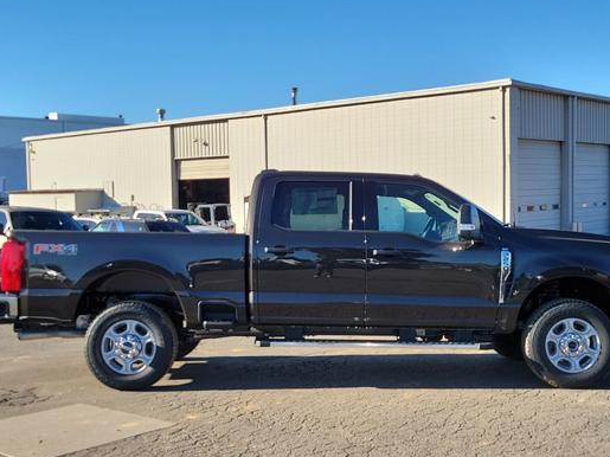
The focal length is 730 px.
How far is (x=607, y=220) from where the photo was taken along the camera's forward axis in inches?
1147

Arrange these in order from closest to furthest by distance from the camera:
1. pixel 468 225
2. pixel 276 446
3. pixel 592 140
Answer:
pixel 276 446, pixel 468 225, pixel 592 140

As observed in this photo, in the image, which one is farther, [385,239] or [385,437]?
[385,239]

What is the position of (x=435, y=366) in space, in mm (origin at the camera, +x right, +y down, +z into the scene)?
(1392, 1474, 7761)

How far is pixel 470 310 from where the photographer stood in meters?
6.57

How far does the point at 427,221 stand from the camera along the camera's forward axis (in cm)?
675

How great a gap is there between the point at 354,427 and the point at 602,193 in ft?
86.2

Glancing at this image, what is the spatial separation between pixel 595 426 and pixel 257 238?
3.21 metres

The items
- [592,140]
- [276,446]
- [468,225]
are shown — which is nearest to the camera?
[276,446]

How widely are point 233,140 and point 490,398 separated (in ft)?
90.0

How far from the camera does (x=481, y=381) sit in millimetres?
7007

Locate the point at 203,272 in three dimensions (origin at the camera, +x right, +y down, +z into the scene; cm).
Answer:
(-92, 40, 664)

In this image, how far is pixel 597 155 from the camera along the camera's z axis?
28762 mm

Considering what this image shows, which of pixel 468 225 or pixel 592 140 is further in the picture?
pixel 592 140

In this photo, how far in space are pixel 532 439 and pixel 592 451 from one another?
0.42m

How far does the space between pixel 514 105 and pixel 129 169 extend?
21135 millimetres

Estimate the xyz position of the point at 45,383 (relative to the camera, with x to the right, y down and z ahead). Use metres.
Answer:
(-2.49, 1.48, 7.06)

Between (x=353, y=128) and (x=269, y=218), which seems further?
(x=353, y=128)

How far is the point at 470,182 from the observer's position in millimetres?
24733

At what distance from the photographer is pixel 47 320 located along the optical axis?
22.3 ft

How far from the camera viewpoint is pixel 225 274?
21.7ft

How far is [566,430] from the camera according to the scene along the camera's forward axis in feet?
17.7

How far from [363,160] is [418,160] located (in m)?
2.45
